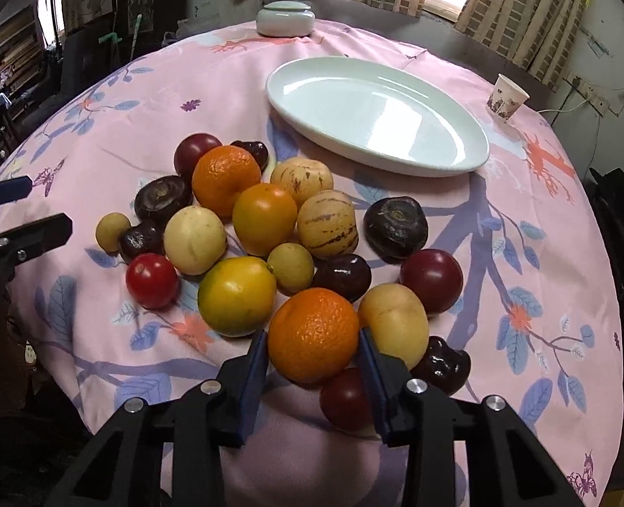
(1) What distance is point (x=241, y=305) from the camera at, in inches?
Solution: It's 4.6 in away.
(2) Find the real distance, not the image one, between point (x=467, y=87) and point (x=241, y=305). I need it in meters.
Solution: 0.625 m
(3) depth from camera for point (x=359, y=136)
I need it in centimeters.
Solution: About 24.6 cm from the camera.
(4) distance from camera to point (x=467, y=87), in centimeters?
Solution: It's roughly 43.8 cm from the lens.
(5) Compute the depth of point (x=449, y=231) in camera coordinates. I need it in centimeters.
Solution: 20.0 cm, roughly.
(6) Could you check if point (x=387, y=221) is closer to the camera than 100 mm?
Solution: No.
